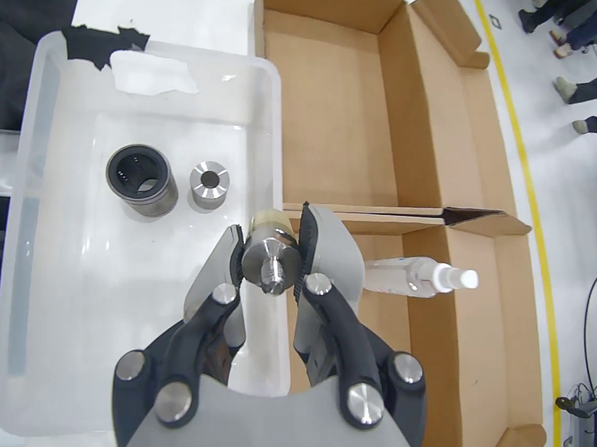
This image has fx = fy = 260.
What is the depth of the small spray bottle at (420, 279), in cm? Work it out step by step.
True span: about 3.9 cm
Opposite edges: (420, 257), (420, 297)
Apparent span = 297 - 257 = 40 px
Distance = focal length * true span / apparent span = 260 * 3.9 / 40 = 25.4 cm
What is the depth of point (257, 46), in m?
0.32
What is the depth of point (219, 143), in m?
0.31
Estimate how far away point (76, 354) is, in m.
0.24
